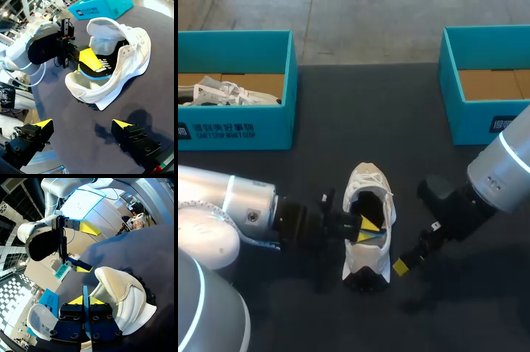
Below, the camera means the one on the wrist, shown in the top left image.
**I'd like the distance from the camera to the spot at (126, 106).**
Around 18.4 cm

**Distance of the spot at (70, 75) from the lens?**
Around 15.9 cm

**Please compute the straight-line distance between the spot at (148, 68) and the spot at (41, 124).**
Around 26.6 cm

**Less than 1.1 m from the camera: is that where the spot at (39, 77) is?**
Yes

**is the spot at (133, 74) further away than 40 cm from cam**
No

